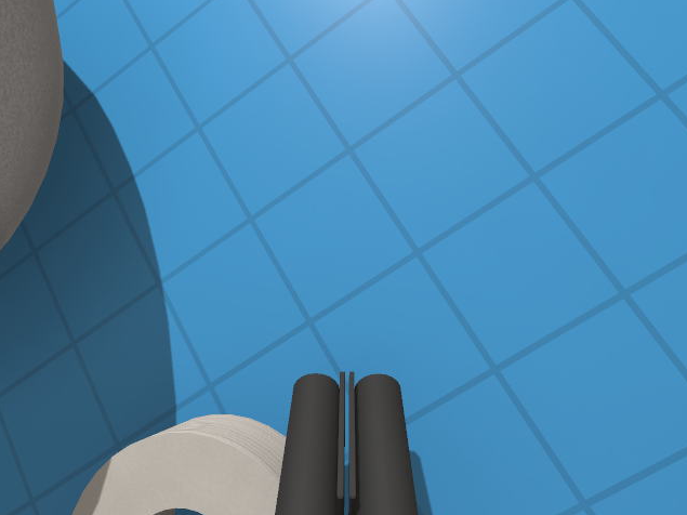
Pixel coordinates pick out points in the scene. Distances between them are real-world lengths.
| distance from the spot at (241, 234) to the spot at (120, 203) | 0.043 m. |
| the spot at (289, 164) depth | 0.127 m. |
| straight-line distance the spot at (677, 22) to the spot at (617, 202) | 0.046 m. |
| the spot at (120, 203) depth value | 0.139 m. |
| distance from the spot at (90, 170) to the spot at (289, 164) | 0.068 m. |
